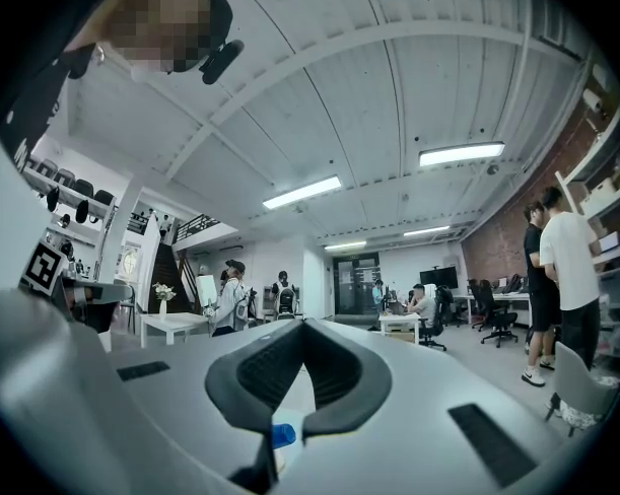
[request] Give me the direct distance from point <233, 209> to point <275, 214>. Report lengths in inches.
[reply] 39.5
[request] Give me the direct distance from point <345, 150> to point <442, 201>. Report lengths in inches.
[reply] 106.4
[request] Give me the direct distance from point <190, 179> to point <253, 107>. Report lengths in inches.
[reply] 72.7
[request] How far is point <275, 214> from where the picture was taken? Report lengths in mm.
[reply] 3378
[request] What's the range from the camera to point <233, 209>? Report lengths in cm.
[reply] 328.4
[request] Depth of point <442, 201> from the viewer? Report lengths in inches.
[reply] 109.7
